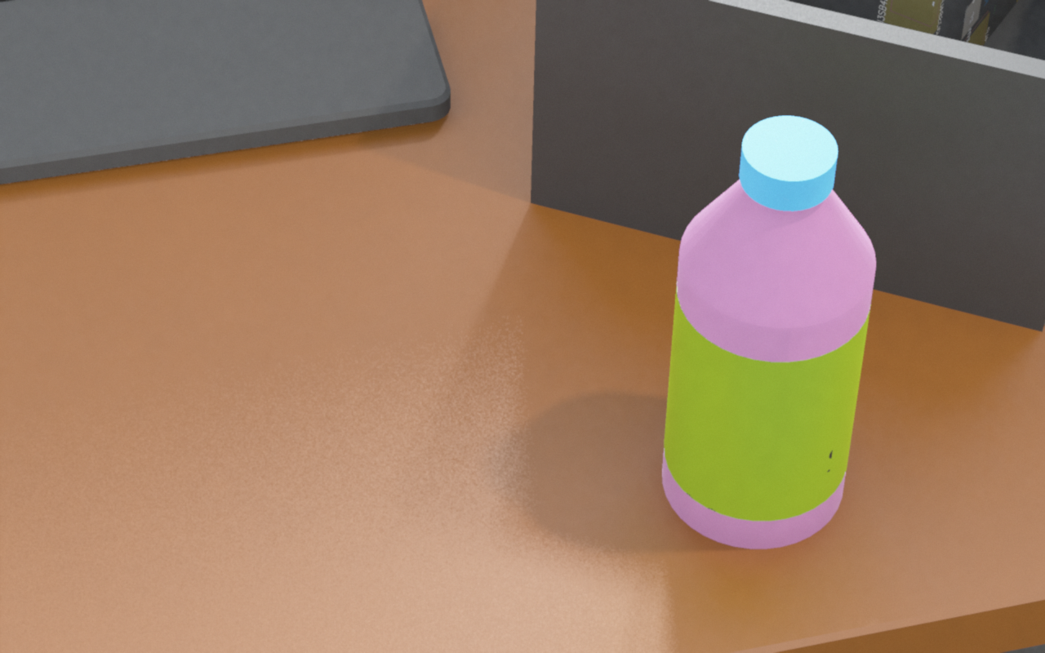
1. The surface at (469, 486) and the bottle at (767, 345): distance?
Roughly 14.2 centimeters
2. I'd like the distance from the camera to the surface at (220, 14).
Roughly 120.2 centimeters
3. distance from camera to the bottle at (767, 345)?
Roughly 95.8 centimeters
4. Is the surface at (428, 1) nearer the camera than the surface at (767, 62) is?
No
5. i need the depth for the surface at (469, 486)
Roughly 104.9 centimeters
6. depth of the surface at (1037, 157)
Roughly 104.7 centimeters
